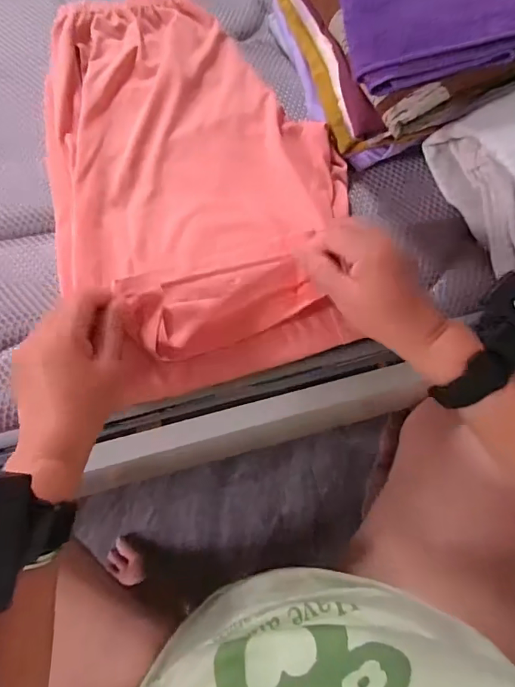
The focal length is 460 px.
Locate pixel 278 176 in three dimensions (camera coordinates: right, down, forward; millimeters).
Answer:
(20, -159, 425)

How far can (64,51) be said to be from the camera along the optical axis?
0.469m

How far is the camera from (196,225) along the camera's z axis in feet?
1.383

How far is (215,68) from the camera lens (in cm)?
46.6

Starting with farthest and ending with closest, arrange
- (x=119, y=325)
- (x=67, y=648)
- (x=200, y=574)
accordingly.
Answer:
(x=200, y=574) > (x=67, y=648) > (x=119, y=325)

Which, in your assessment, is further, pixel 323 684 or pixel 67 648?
pixel 67 648

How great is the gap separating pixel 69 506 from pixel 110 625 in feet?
0.638

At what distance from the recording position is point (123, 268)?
1.305 feet

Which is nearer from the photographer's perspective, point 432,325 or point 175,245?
point 432,325

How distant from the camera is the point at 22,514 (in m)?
0.265

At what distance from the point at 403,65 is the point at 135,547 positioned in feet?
2.559

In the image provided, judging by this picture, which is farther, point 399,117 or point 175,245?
point 175,245

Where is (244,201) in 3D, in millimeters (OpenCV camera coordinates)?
(-12, -135, 425)

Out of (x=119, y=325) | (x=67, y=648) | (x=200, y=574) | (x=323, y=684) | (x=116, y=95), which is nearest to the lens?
(x=323, y=684)

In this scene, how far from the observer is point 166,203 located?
0.428 m

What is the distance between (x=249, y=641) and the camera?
0.344 meters

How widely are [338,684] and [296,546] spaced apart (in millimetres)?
548

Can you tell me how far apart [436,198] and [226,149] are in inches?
8.14

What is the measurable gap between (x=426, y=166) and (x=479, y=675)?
394mm

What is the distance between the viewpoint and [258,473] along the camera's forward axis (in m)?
0.851

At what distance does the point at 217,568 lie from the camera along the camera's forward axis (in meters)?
0.811

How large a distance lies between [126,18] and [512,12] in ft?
1.283

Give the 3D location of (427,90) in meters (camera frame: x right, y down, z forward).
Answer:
(0.134, -0.200, 0.349)
